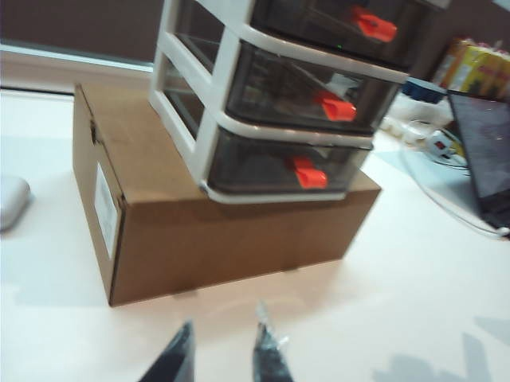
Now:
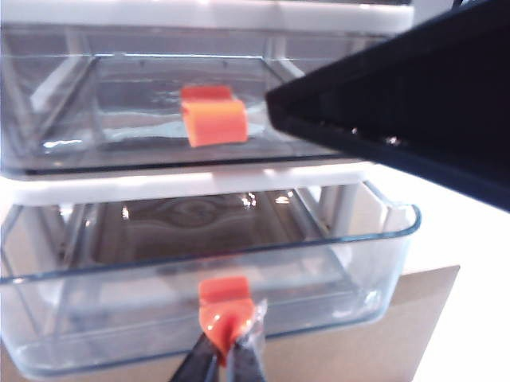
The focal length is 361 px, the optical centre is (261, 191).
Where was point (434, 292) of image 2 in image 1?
[367, 203]
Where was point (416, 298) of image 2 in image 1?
[359, 206]
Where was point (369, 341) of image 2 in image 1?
[333, 229]
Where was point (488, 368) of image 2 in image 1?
[377, 254]
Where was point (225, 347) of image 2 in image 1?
on the gripper
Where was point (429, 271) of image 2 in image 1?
[369, 191]
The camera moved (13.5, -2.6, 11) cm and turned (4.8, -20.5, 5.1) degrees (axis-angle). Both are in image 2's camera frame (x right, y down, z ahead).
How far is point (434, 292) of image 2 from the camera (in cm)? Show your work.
Same point in image 1: (367, 203)
Lens distortion: small
Without the rotation = (367, 203) rotated by (-4.8, 20.5, -5.1) degrees = (535, 221)
Shift in x = 535 − 434 = 101 px
Pixels from centre = 535 − 261 = 274 px
Depth = (focal length × move right − pixels from centre × move ahead) ÷ shift = (361 × 13.5 − 274 × 11) ÷ 101 = (4873.5 − 3014) ÷ 101 = 1859.5 ÷ 101 = 18.4 cm
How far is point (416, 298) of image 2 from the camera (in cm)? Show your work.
Same point in image 1: (359, 206)
Lens distortion: small
Without the rotation = (359, 206) rotated by (-4.8, 20.5, -5.1) degrees = (524, 225)
Shift in x = 524 − 416 = 108 px
Pixels from centre = 524 − 261 = 263 px
Depth = (focal length × move right − pixels from centre × move ahead) ÷ shift = (361 × 13.5 − 263 × 11) ÷ 108 = (4873.5 − 2893) ÷ 108 = 1980.5 ÷ 108 = 18.3 cm
